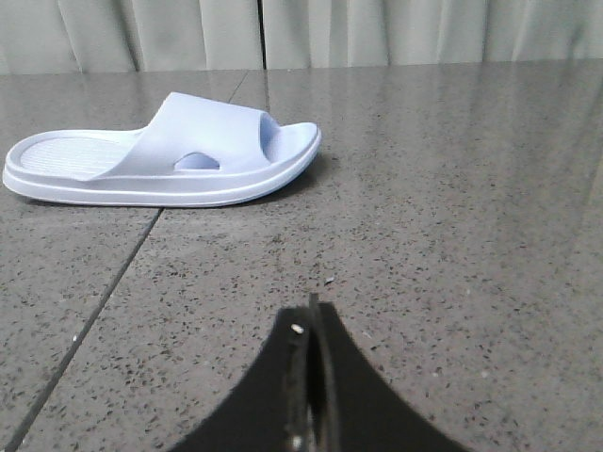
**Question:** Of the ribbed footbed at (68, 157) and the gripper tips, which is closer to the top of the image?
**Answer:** The ribbed footbed at (68, 157) is nearer the top of the image than the gripper tips.

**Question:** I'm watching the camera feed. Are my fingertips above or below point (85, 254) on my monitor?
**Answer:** The fingertips appear below point (85, 254) in the camera image.

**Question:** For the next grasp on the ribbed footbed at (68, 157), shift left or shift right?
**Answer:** Looks like left.

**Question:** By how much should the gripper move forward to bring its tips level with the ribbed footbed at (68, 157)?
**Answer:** Roughly 24.7 cm ahead of the tips.

